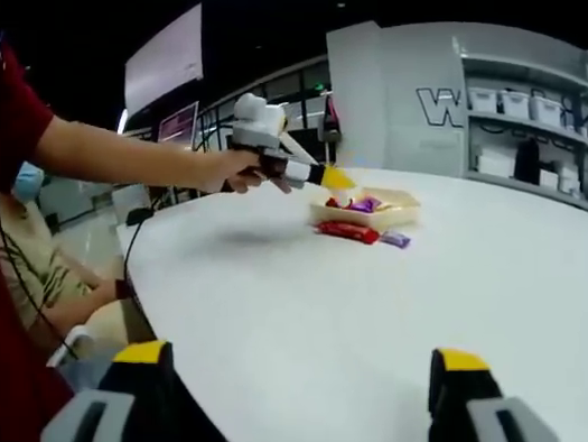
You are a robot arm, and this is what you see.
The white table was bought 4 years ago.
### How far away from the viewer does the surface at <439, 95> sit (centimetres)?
192.2 centimetres

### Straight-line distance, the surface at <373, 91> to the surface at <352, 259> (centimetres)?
259.4 centimetres

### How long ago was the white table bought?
4 years ago

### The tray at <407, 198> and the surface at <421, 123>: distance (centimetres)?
232.8 centimetres

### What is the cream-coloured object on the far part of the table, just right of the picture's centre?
It is a shallow open tray with small wrapped items in it.

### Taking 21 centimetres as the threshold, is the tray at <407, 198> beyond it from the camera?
yes

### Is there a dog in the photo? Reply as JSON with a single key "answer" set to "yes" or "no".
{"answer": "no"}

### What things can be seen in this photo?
In view are a white table, a cream tray with colourful wrapped items, a hand holding a yellow-tipped gripper, a seated person, shelves with white bins, a screen, and two more yellow-tipped gripper fingers.

